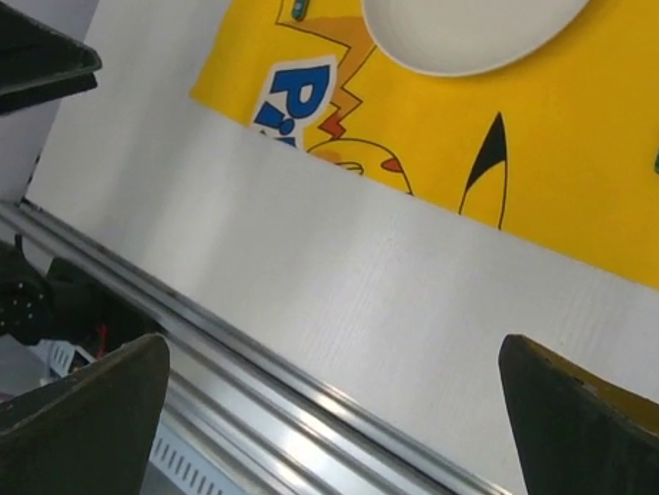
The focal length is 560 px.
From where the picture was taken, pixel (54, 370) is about 652mm away.
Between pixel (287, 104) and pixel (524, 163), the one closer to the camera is pixel (524, 163).
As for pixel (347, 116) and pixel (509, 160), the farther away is pixel (347, 116).
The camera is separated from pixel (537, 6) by 405mm.
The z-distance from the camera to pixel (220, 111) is 575mm.
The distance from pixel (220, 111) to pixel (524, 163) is 317mm.
